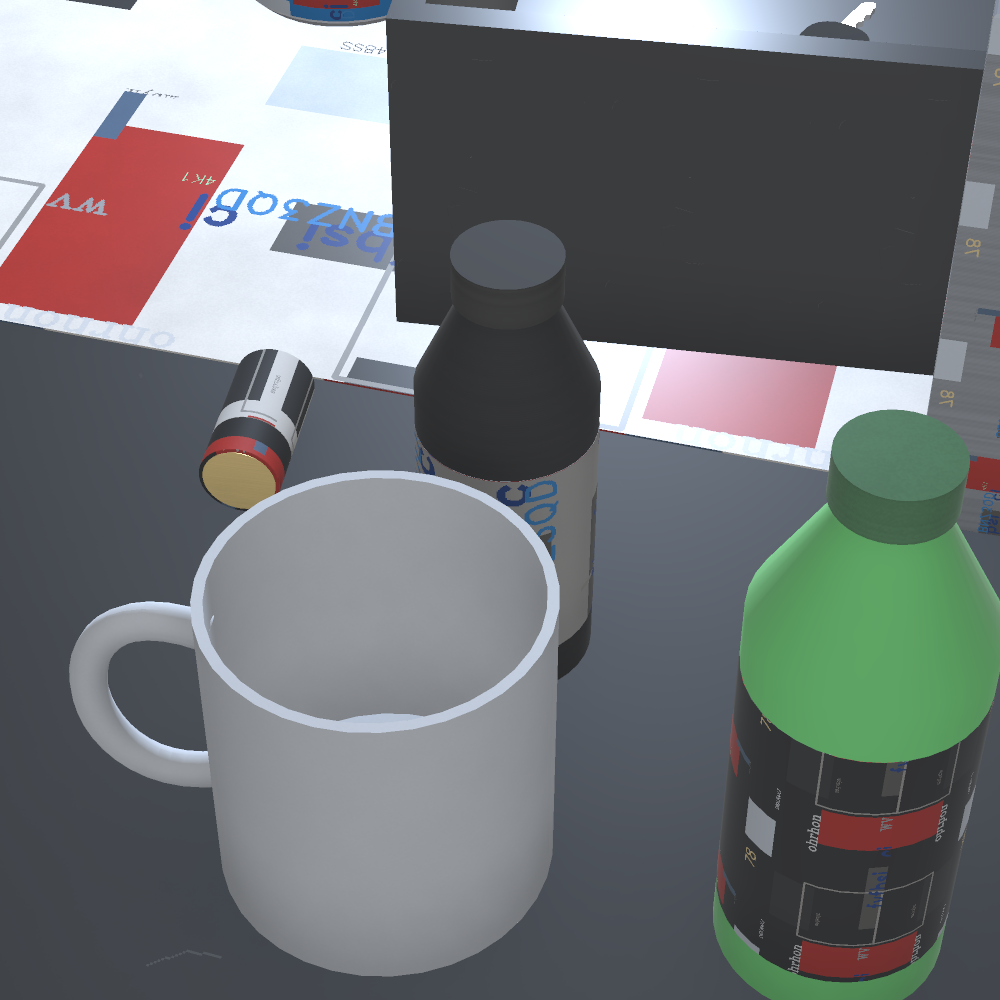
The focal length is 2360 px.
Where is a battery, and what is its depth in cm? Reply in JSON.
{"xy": [257, 429], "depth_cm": 73.4}
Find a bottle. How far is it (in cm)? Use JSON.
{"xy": [858, 725], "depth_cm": 53.0}
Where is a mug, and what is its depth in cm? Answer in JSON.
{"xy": [363, 645], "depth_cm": 65.6}
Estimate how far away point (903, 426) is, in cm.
52.1
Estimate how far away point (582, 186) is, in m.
0.762
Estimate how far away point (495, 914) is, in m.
0.614
